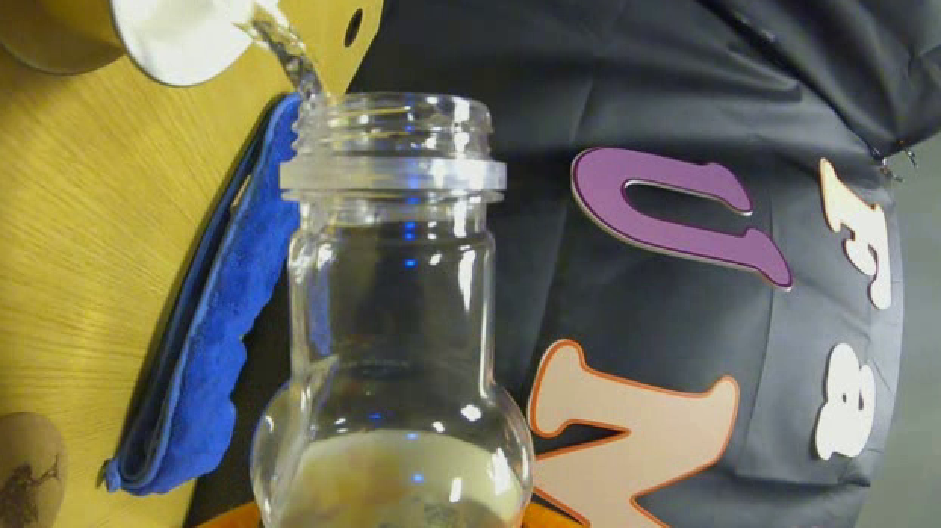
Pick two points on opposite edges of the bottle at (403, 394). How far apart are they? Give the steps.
Actual span ≈ 5.0 cm
Edges: (276, 394), (509, 394)
Apparent span = 509 - 276 = 233 px
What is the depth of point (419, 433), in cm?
8.9
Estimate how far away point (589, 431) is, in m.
0.51
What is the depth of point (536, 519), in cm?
11.9
